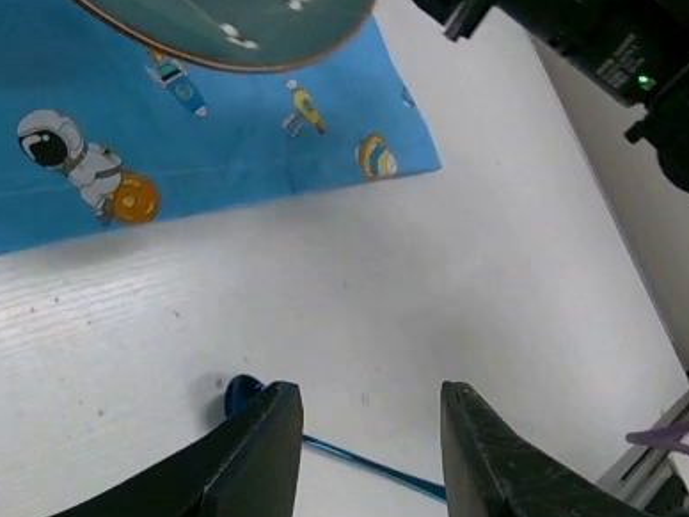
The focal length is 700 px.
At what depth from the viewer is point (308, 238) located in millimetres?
491

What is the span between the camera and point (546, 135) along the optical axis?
2.538 ft

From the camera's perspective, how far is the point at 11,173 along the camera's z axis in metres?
0.379

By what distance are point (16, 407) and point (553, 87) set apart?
29.92 inches

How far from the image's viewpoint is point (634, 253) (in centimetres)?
85.8

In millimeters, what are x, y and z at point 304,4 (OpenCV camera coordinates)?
(-19, -127, 362)

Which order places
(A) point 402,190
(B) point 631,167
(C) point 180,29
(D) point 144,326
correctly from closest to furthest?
(C) point 180,29 → (D) point 144,326 → (A) point 402,190 → (B) point 631,167

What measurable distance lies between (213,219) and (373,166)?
0.166m

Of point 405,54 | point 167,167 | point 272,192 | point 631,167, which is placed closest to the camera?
point 167,167

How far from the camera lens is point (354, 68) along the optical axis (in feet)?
1.961

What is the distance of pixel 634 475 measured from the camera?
624 mm

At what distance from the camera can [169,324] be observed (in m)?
0.400

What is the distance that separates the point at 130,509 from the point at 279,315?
37.0 centimetres

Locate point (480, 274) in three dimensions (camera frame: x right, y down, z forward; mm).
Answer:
(118, 14, 599)

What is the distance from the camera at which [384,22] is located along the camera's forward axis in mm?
658

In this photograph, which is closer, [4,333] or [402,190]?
[4,333]

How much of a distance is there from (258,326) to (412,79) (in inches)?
12.51

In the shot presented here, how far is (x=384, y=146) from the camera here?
0.583 m

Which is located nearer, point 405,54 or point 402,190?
point 402,190

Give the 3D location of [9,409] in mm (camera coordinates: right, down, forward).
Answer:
(-157, 71, 331)

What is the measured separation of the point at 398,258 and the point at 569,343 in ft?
0.708

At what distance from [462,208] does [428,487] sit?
0.843 ft

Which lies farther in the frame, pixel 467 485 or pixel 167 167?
pixel 167 167
